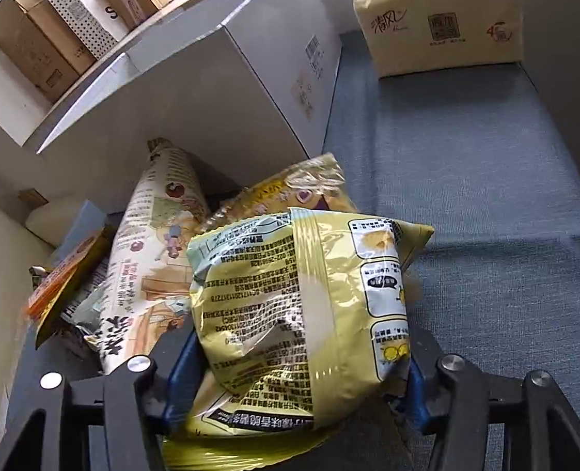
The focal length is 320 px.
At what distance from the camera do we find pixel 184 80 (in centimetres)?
16.0

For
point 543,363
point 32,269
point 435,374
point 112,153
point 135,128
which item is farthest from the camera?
point 32,269

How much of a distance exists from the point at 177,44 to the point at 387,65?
0.270 metres

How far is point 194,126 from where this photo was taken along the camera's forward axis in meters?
0.192

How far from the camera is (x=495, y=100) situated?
0.179 m

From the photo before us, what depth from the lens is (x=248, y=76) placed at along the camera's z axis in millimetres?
152

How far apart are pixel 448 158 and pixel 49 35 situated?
96.3 centimetres

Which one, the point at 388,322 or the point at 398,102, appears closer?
the point at 388,322

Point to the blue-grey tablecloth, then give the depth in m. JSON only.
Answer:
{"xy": [480, 182], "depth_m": 0.157}

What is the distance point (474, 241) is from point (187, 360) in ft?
0.460

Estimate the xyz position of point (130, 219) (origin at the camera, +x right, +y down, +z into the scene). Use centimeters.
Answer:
(-9.1, -0.8, 16.5)

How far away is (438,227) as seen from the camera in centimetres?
15.6

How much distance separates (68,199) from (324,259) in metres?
1.063

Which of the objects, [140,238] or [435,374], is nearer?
[435,374]

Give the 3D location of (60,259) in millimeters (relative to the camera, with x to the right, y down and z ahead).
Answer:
(-323, 38, 361)

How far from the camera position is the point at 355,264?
9.3 centimetres

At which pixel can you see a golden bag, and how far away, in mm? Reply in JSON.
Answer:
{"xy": [294, 182], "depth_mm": 159}

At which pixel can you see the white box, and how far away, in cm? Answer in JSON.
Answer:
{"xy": [222, 84], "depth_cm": 16.0}

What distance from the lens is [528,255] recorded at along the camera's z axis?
12.4cm

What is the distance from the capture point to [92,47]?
646mm

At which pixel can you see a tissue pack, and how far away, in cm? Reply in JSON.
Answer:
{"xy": [439, 22], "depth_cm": 18.1}

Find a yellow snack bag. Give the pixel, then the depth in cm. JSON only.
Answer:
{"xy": [294, 276], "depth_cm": 9.4}

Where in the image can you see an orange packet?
(61, 281)
